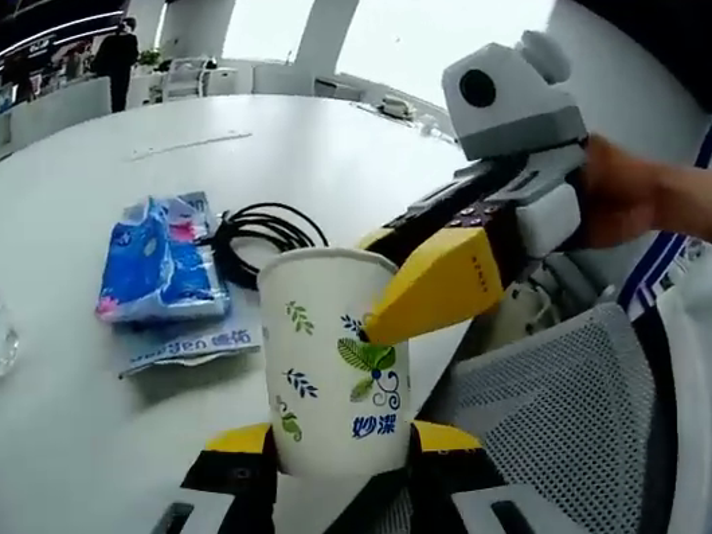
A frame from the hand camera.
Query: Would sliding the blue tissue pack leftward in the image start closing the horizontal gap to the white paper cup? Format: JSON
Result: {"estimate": "no"}
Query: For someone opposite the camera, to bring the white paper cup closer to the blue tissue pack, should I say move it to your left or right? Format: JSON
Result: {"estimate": "right"}
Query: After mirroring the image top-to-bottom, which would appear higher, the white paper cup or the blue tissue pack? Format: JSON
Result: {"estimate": "the white paper cup"}
